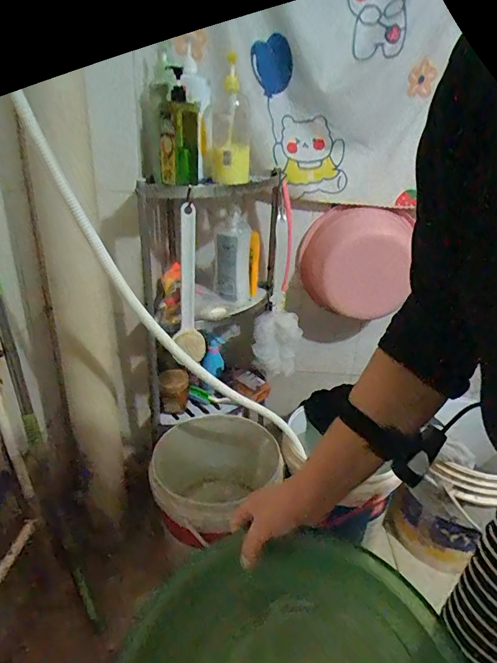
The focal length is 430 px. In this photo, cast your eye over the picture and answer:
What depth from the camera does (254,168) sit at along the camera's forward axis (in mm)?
1035

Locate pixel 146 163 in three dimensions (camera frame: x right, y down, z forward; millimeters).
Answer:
(-208, -343, 879)

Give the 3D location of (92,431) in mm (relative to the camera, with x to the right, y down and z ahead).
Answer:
(-406, 260, 1121)

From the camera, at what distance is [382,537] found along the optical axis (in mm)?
1145

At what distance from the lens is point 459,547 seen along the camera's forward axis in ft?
3.435

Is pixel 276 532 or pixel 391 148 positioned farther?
pixel 391 148

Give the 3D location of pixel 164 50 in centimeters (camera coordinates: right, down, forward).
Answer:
(-17.7, -58.8, 90.0)

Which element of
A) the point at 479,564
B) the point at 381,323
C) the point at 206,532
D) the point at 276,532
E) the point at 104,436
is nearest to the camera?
the point at 276,532

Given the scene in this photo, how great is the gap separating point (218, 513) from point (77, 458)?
1.449 ft

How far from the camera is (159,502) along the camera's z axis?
1050 millimetres

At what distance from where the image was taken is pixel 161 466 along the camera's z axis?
104.7cm

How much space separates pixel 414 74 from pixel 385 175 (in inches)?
9.34

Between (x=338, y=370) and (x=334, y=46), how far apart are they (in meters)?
0.927

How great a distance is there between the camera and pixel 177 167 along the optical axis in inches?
35.43

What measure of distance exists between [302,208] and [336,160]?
15.9 centimetres

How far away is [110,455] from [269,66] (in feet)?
3.578

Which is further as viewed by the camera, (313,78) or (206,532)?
(313,78)

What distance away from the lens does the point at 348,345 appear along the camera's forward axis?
4.650ft

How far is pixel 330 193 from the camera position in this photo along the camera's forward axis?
116.1 cm

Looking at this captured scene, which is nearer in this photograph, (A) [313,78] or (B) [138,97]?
(B) [138,97]

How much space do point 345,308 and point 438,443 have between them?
80.8 cm

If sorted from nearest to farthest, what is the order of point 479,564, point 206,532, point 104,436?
point 479,564, point 206,532, point 104,436

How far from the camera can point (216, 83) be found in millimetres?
964
